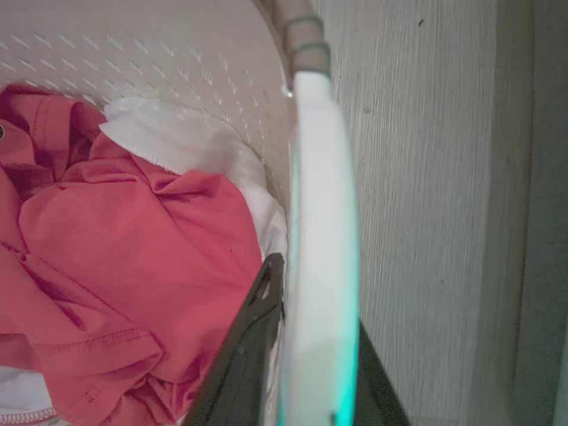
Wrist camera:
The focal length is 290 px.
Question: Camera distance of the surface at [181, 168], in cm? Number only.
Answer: 16.2

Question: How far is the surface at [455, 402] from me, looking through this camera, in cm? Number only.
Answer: 22.3

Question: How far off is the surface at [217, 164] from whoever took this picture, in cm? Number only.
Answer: 16.7

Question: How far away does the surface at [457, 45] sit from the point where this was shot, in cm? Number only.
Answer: 25.5

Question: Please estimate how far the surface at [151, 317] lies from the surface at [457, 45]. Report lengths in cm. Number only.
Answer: 32.2

